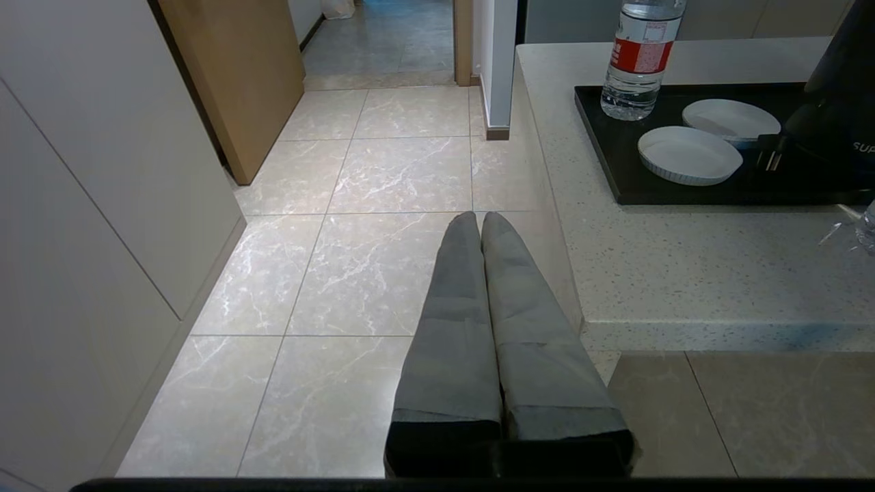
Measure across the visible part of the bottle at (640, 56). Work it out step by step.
Physical span: about 6.1 cm
Edges: (612, 50), (666, 63)
Span in the image = sqrt((666 - 612)^2 + (63 - 50)^2) = 56 px
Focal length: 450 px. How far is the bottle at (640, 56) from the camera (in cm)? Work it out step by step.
Distance from the camera = focal length * physical span / span in the image = 450 * 6.1 / 56 = 49.0 cm
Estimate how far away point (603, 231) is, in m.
0.42
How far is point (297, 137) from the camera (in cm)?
243.6
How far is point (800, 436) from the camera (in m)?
1.09
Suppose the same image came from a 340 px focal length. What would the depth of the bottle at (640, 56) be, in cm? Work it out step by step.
Distance from the camera = focal length * physical span / span in the image = 340 * 6.1 / 56 = 37.0 cm
